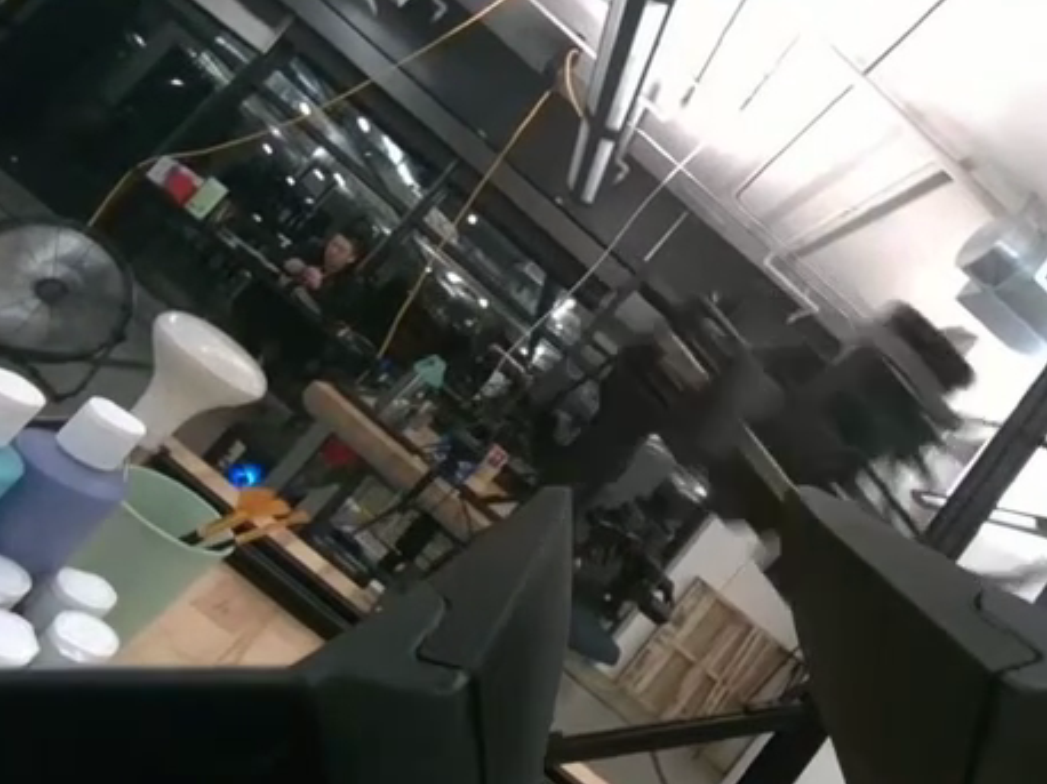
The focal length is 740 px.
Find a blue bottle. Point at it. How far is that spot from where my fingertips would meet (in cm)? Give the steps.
Where the fingertips would meet: at (690, 518), depth ≈ 11.0 cm
Blue bottle: at (40, 522), depth ≈ 30.3 cm
Forward = object depth − fingertip depth = 30.3 − 11.0 = 19.3 cm
Right of the fingertips ≈ -25.1 cm
Down from the fingertips ≈ 3.6 cm
Total distance = √(forward² + right² + down²) = √(19.3² + (-25.1)² + 3.6²) = 31.9 cm
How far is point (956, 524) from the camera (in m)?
0.783
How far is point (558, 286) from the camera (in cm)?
458.6
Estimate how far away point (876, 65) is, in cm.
274.1
